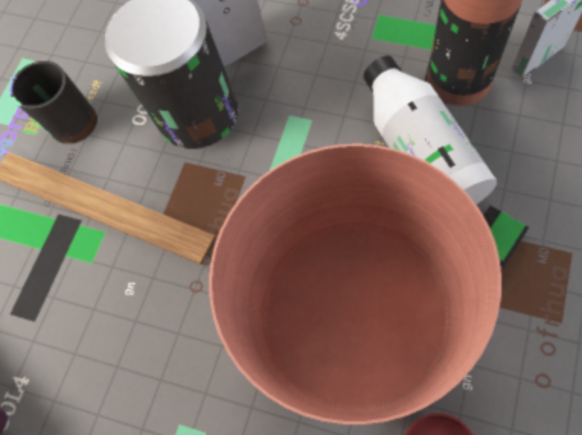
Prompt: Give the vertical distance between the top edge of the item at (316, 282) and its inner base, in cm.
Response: 10.9

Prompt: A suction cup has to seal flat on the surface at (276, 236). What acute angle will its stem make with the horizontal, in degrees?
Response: 10

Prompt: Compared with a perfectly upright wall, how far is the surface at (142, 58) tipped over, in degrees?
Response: 89

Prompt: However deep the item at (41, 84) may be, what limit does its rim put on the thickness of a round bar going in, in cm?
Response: 4.2

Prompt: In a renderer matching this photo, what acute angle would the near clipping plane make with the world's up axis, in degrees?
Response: 66

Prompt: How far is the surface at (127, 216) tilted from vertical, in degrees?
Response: 90

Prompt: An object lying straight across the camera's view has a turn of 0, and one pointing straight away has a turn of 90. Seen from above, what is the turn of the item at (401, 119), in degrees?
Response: 65

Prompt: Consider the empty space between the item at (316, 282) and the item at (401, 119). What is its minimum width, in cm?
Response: 1.8

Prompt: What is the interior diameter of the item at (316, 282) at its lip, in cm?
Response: 16.1

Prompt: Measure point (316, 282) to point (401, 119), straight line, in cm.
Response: 14.2

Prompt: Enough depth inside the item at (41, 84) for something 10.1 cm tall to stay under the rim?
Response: Nope.

